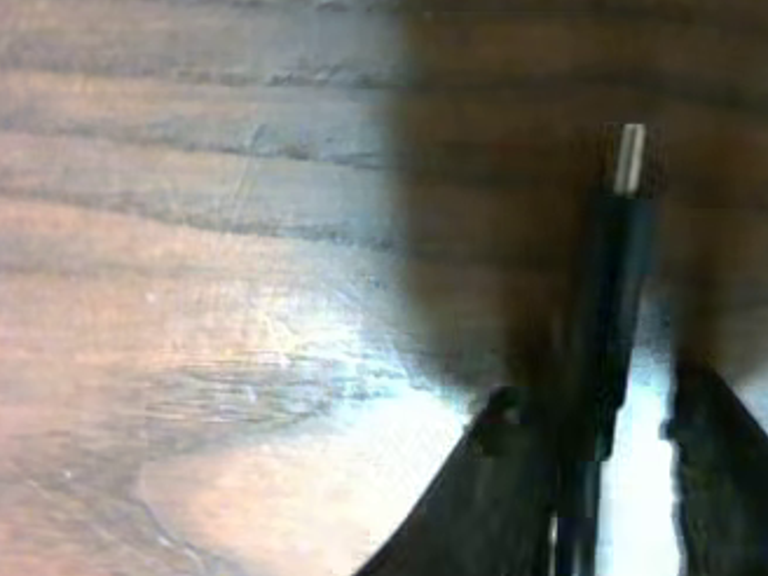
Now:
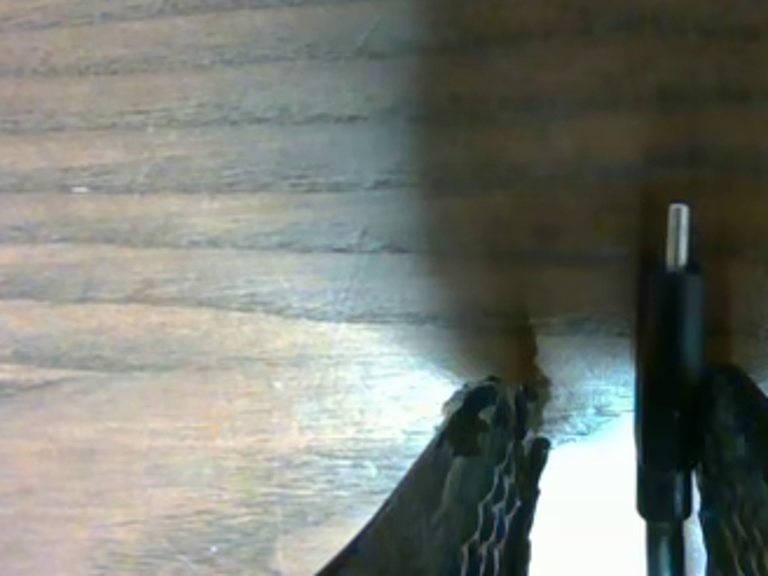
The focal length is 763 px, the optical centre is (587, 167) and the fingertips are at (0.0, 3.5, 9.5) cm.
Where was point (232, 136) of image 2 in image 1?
[113, 12]
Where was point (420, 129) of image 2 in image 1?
[330, 22]
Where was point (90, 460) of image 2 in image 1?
out of view
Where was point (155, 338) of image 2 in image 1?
[11, 235]
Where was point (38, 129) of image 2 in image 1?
out of view
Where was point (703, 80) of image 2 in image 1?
out of view
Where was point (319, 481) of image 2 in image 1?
[193, 405]
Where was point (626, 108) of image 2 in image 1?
[557, 19]
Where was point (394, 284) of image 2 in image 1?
[289, 193]
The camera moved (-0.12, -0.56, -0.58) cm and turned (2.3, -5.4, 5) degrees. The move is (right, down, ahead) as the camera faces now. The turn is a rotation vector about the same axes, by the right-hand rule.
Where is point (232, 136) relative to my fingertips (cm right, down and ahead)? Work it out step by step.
Match in image 1: (113, 12)
Lens distortion: small
With the camera's turn undone = (113, 12) rotated by (-2.3, 5.4, -5) degrees = (200, 87)
Parallax in y = 87 - 136 = -49 px
Pixels from centre = 87 - 167 = -80 px
Depth = (focal length * move down - pixels from centre * move ahead) / parallax = (763 * (-0.56) - (-80) * (-0.58)) / (-49) = (-427.28 - 46.4) / (-49) = -473.68 / (-49) = 9.7 cm
Right of the camera = (x - centre x) * depth / focal length = (232 - 587) * 9.7 / 763 = -4.5 cm
Down from the camera = (y - centre y) * depth / focal length = (136 - 167) * 9.7 / 763 = -0.4 cm
From the fingertips = (right, down, depth) - fingertips = (-4.5, -0.4, 9.7) - (0.0, 3.5, 9.5) = (-4.5, -3.9, 0.2) cm
Would the fingertips close on that exact spot? no
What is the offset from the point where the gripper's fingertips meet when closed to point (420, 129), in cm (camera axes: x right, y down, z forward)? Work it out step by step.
Match in image 1: (330, 22)
Lens distortion: small
With the camera's turn undone = (330, 22) rotated by (-2.3, 5.4, -5) degrees = (399, 76)
Parallax in y = 76 - 129 = -53 px
Pixels from centre = 76 - 167 = -91 px
Depth = (focal length * move down - pixels from centre * move ahead) / parallax = (763 * (-0.56) - (-91) * (-0.58)) / (-53) = (-427.28 - 52.78) / (-53) = -480.06 / (-53) = 9.1 cm
Right of the camera = (x - centre x) * depth / focal length = (420 - 587) * 9.1 / 763 = -2.0 cm
Down from the camera = (y - centre y) * depth / focal length = (129 - 167) * 9.1 / 763 = -0.5 cm
From the fingertips = (right, down, depth) - fingertips = (-2.0, -0.5, 9.1) - (0.0, 3.5, 9.5) = (-2.0, -4.0, -0.4) cm
Would the fingertips close on that exact spot? no
